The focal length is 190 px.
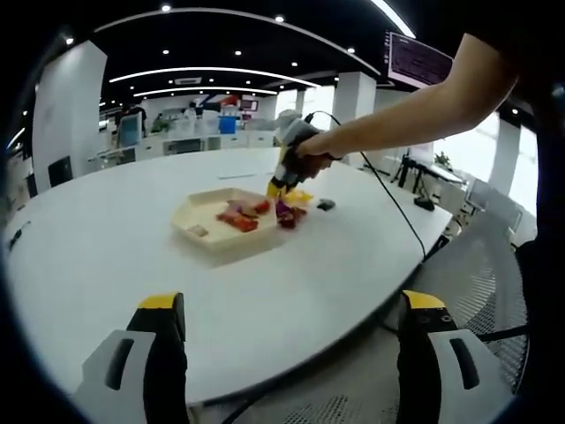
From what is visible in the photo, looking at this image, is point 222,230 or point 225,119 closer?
point 222,230

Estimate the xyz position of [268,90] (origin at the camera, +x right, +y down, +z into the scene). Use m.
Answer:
(-0.712, -4.170, 5.261)

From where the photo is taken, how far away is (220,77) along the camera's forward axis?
4497 millimetres

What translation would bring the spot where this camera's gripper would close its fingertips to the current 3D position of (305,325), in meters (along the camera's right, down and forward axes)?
(0.020, 0.076, 0.060)

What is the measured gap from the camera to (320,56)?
116.79 inches

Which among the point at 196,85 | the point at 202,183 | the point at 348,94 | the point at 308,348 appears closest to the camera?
the point at 308,348

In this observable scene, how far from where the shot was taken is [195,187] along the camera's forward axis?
50.6 cm

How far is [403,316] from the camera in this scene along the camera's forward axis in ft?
0.28

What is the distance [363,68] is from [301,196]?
4418mm

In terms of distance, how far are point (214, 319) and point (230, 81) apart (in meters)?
6.84

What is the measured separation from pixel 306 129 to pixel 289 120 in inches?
1.59

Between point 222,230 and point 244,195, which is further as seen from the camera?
point 244,195

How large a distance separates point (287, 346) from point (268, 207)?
28.1cm

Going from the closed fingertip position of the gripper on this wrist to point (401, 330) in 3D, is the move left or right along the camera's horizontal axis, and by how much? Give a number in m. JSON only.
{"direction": "right", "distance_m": 0.069}

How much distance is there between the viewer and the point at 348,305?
8.41 inches

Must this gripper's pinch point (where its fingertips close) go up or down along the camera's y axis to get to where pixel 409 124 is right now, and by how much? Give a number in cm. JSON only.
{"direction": "up", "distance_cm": 18.2}

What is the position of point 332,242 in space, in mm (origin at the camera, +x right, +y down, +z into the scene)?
(79, 52, 337)

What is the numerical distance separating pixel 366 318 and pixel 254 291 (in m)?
0.15

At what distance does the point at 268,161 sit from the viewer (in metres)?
0.88

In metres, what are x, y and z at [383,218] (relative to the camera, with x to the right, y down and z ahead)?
(0.249, 0.011, 0.452)

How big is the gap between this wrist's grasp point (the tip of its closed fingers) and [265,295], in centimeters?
11.1

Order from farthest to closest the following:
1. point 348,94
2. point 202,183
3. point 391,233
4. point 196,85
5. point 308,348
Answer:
point 196,85
point 348,94
point 202,183
point 391,233
point 308,348

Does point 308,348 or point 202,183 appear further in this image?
point 202,183

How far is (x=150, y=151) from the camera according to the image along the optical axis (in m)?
1.73

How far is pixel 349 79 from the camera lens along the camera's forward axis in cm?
335.6

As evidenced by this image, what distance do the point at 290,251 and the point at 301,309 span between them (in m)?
0.11

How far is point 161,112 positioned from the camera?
448.2cm
